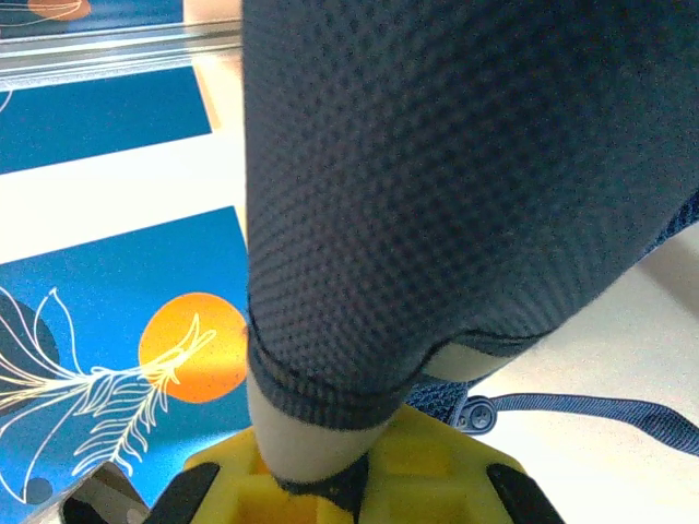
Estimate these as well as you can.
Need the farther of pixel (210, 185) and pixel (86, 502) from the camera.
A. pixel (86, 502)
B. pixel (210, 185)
B. pixel (210, 185)
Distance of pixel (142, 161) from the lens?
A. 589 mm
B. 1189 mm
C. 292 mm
A. 589 mm
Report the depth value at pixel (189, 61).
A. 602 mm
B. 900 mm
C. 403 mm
A. 602 mm
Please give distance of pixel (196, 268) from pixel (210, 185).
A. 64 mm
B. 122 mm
B. 122 mm
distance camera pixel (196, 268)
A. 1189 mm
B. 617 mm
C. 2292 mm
B. 617 mm
